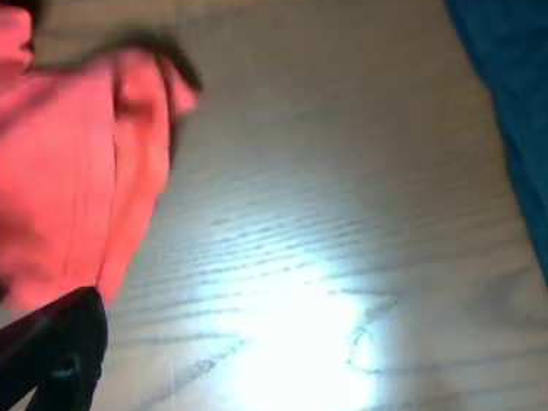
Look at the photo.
**Question:** Exercise: find the lateral displacement from the fingertips to the orange shirt at (3, 167). (in millimeters) No need to be exact.
**Answer:** Roughly 181 mm left for the orange shirt at (3, 167).

**Question:** Tell me the along-axis distance from the gripper's tips to the orange shirt at (3, 167). (in millimeters) No need to be exact.
**Answer:** 156 mm in the pointing direction.

